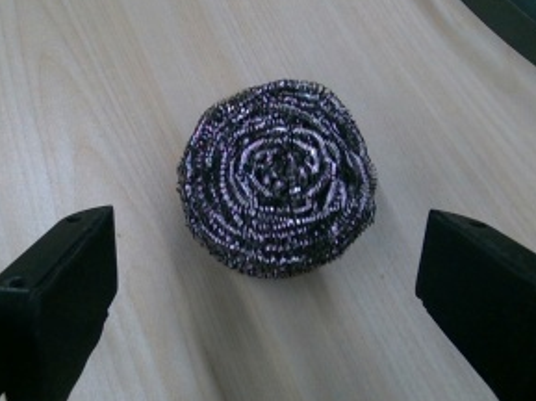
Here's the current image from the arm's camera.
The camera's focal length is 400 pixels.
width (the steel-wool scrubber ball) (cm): 5.4
